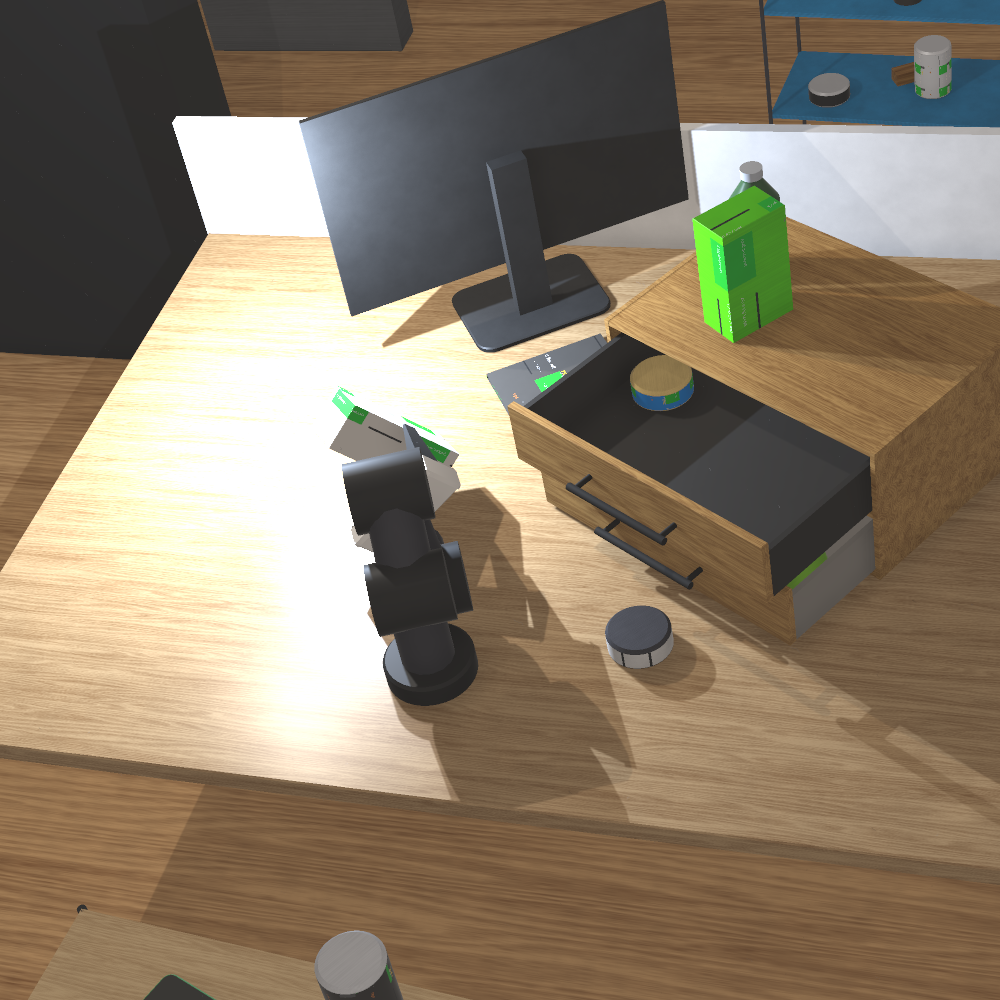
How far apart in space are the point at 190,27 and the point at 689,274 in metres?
1.824

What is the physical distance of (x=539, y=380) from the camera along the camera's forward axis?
297.2 centimetres

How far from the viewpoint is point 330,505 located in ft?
9.376

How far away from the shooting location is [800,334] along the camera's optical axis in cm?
262.2

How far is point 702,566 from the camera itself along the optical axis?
2.559 metres

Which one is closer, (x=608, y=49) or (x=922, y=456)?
(x=922, y=456)

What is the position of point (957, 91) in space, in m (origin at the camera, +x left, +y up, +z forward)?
(-0.939, 0.839, 4.099)

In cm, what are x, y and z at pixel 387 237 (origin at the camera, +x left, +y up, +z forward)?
(16.6, 38.8, 295.4)

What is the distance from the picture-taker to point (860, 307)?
2642 mm

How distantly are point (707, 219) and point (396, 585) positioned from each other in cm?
61.6

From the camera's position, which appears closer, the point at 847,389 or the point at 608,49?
the point at 847,389

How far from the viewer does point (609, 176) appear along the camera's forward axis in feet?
9.916

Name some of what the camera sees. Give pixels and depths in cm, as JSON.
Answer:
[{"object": "can", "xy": [661, 383], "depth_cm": 270.0}]

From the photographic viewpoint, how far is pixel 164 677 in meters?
2.660

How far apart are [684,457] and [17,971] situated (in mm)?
1623

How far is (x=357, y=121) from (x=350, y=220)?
0.524 ft

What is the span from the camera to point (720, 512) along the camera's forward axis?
2550 mm

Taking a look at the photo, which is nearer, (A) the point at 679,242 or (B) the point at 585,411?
(B) the point at 585,411
